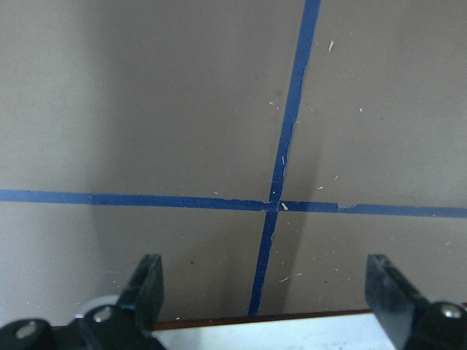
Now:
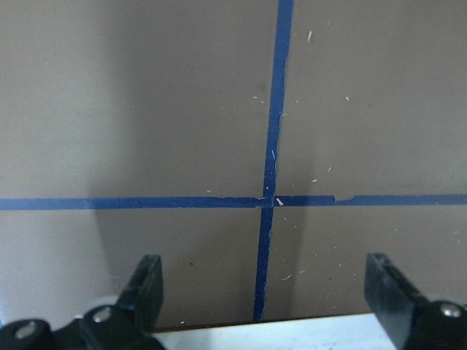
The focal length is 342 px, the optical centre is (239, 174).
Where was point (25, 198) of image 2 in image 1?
[27, 190]
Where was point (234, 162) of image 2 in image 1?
[244, 165]
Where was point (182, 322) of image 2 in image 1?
[178, 318]
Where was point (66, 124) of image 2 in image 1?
[75, 117]
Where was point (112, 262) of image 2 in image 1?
[111, 257]
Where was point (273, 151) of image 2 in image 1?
[283, 157]
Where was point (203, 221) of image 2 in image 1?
[208, 221]
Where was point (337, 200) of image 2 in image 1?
[340, 207]
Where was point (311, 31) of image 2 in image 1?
[333, 41]
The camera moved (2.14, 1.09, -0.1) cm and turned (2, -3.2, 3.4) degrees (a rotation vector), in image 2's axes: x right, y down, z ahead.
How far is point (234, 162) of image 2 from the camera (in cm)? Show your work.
Match in image 1: (244, 165)
Lens distortion: small
Corrected for the turn = (244, 165) rotated by (-2, 3.2, -3.4) degrees = (263, 176)
Disparity in x = 263 - 234 = 29 px
Pixels from centre = 263 - 239 = 24 px
Depth = (focal length * move right - pixels from centre * move ahead) / disparity = (342 * 2.14 - 24 * (-0.1)) / 29 = (731.88 - (-2.4)) / 29 = 734.28 / 29 = 25.3 cm
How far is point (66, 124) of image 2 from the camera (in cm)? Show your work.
Match in image 1: (75, 117)
Lens distortion: small
Corrected for the turn = (75, 117) rotated by (-2, 3.2, -3.4) degrees = (96, 139)
Disparity in x = 96 - 66 = 30 px
Pixels from centre = 96 - 239 = -143 px
Depth = (focal length * move right - pixels from centre * move ahead) / disparity = (342 * 2.14 - (-143) * (-0.1)) / 30 = (731.88 - 14.3) / 30 = 717.58 / 30 = 23.9 cm
